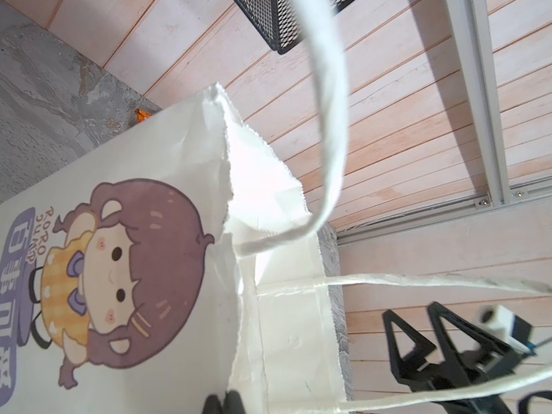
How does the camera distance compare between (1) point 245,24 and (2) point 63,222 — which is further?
(1) point 245,24

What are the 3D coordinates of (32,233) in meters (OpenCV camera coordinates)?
(-0.126, 0.013, 0.139)

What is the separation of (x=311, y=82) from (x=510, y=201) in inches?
22.16

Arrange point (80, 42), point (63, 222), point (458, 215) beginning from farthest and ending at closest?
point (458, 215) → point (80, 42) → point (63, 222)

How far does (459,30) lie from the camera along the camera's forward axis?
382mm

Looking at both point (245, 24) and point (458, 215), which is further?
point (458, 215)

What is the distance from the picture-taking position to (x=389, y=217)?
0.887 meters

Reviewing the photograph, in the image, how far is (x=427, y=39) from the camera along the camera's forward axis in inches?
17.41

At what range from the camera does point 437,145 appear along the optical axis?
637 mm

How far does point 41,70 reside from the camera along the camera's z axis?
1.057 ft

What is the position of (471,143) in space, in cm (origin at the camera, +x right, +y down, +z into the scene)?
(34.8, -10.4, 64.3)

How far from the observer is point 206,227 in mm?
98

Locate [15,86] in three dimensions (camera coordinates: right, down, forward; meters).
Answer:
(-0.278, -0.121, 0.295)

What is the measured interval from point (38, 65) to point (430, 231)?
2.838 feet

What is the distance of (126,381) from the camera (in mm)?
92

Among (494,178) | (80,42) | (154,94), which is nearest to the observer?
(80,42)

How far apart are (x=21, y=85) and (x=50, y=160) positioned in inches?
3.16

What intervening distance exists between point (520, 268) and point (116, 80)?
2.810 ft

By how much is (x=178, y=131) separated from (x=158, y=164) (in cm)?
1.4

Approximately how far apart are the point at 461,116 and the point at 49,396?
64.5cm

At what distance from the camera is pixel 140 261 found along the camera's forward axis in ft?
0.341

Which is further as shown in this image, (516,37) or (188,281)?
(516,37)

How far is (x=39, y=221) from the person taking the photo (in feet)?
0.455
